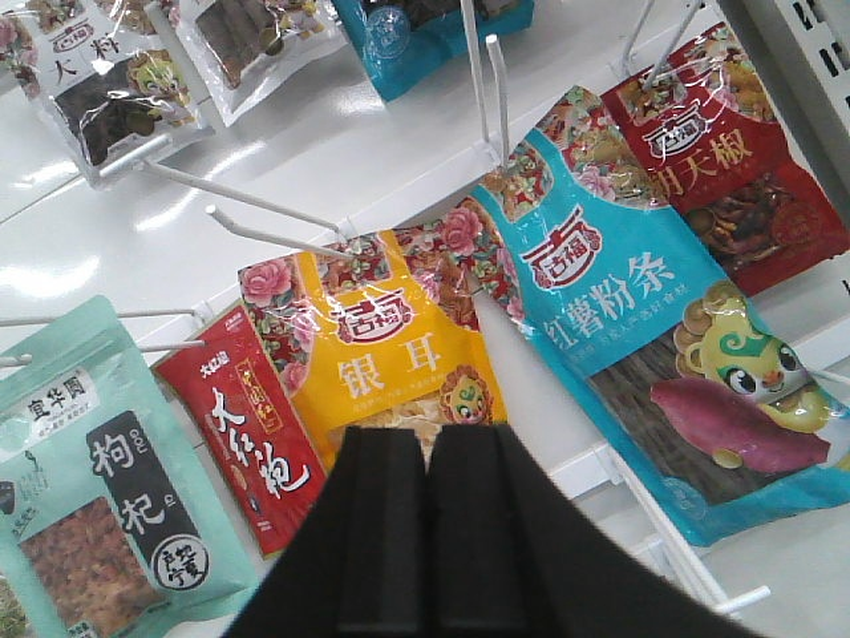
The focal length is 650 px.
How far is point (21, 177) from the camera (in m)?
0.666
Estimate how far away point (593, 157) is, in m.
0.500
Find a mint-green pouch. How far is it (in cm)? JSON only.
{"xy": [120, 544], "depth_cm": 36.2}
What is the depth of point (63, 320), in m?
0.370
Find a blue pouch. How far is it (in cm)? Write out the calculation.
Location: (707, 404)
Edges: (510, 159), (794, 513)
Size in the image = √((794 − 510)² + (513 − 159)²) = 454 px
Real size ≈ 35.0 cm
Distance from the camera = focal length × real size ÷ size in the image = 650 × 35.0 ÷ 454 = 50.1 cm
